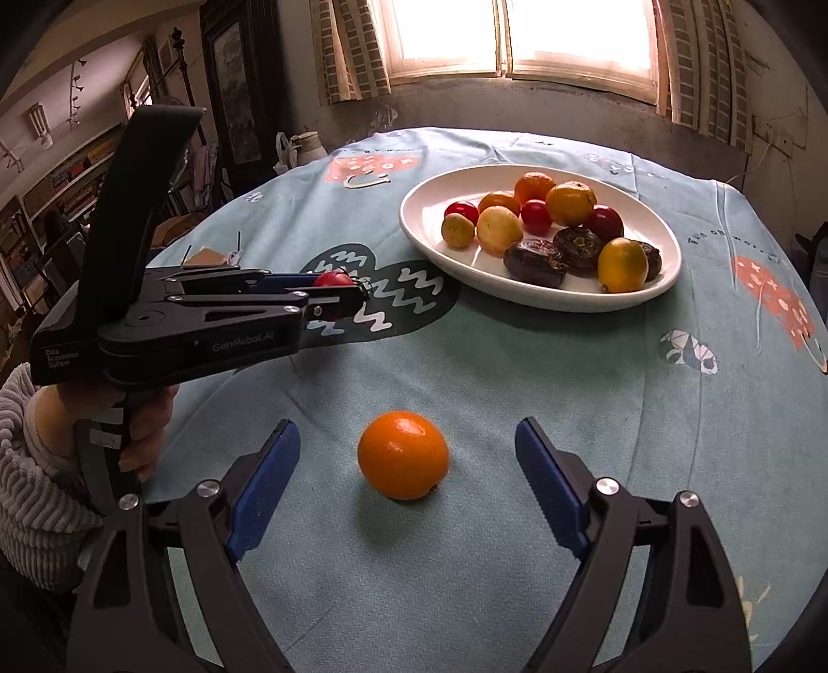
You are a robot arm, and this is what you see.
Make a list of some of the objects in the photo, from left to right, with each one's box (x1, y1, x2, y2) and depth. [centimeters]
- white ceramic jug: [274, 131, 328, 175], 94.9 cm
- orange fruit: [357, 411, 449, 500], 11.9 cm
- white oval plate: [399, 164, 682, 312], 28.6 cm
- yellow small fruit: [441, 213, 475, 250], 24.1 cm
- yellow small fruit: [477, 206, 523, 257], 22.3 cm
- orange fruit: [478, 192, 521, 215], 25.2 cm
- orange fruit: [514, 172, 556, 206], 25.8 cm
- orange fruit: [545, 182, 597, 226], 21.4 cm
- yellow small fruit: [597, 238, 648, 293], 17.5 cm

